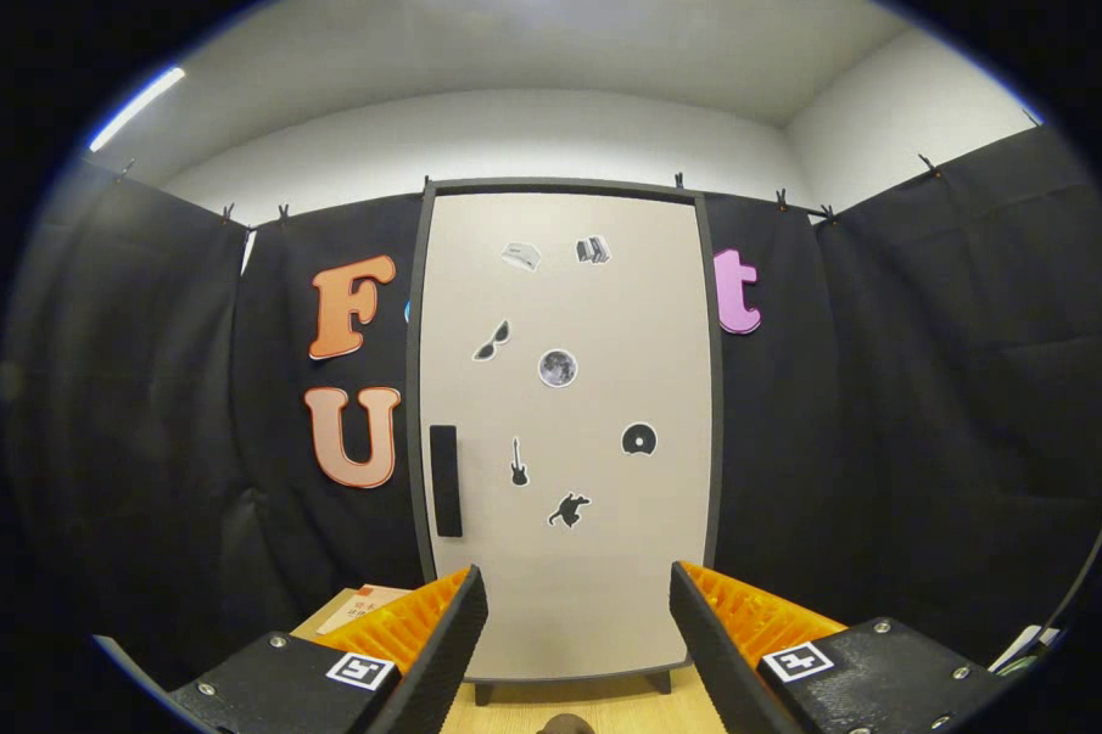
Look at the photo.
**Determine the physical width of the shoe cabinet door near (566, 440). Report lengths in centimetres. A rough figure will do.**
About 37 centimetres.

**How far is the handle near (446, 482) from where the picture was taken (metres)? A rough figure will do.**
About 0.41 metres.

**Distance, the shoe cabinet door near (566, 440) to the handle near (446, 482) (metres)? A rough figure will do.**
About 0.15 metres.

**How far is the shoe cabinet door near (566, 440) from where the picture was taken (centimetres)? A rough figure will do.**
About 45 centimetres.

